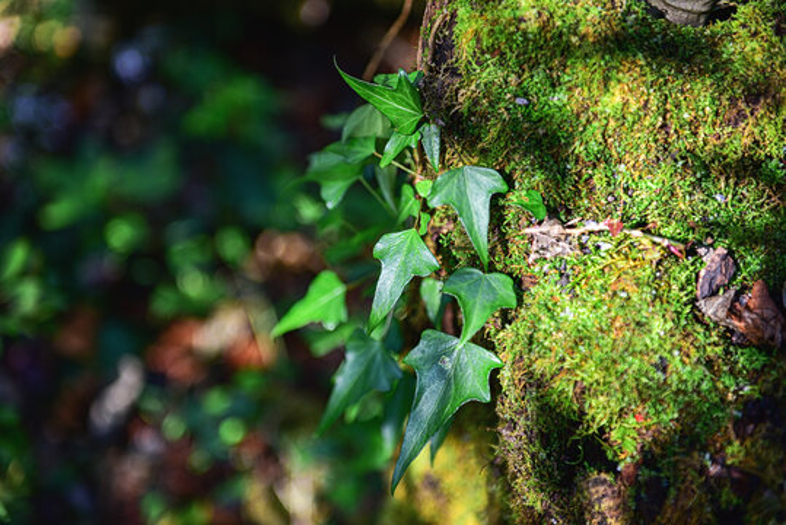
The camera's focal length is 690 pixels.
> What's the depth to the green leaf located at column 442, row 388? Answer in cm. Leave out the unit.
25.1
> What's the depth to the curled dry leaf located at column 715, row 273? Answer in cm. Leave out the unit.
25.1
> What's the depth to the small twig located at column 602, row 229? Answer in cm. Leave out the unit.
26.2
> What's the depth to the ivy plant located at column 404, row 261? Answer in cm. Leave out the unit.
25.8
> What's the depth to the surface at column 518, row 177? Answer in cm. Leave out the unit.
27.0
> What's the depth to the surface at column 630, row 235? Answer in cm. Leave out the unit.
25.7
